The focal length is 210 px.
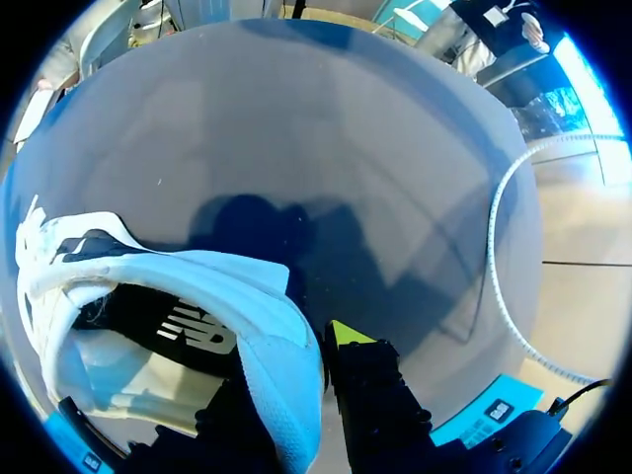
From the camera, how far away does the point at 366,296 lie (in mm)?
165

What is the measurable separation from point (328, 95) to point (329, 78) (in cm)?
2.6

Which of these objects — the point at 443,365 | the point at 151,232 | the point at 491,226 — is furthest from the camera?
the point at 491,226

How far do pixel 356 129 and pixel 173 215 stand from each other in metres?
0.169

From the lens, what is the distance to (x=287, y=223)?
0.496 ft

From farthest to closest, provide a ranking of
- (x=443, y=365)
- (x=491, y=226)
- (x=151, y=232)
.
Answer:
(x=491, y=226) → (x=443, y=365) → (x=151, y=232)

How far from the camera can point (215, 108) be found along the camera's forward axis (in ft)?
0.450

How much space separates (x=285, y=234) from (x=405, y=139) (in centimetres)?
15.2

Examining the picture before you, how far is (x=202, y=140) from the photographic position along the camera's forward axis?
0.136 m

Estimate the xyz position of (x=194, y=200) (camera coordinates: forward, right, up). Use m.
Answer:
(0.135, -0.089, 0.030)

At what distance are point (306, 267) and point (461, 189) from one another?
0.667ft

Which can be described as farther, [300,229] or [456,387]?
[456,387]

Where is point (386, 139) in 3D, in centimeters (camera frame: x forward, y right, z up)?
(17.3, 6.9, 9.7)

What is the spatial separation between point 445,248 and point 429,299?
0.056 m

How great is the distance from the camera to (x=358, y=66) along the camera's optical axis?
170 millimetres

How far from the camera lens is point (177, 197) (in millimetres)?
131

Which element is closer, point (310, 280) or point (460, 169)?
point (310, 280)

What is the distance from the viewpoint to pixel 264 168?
147 millimetres

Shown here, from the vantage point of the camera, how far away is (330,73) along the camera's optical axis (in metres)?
0.162

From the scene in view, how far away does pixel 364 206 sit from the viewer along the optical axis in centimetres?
16.6

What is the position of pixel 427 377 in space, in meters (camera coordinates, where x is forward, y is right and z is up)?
(0.185, 0.136, -0.164)

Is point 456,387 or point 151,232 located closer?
point 151,232
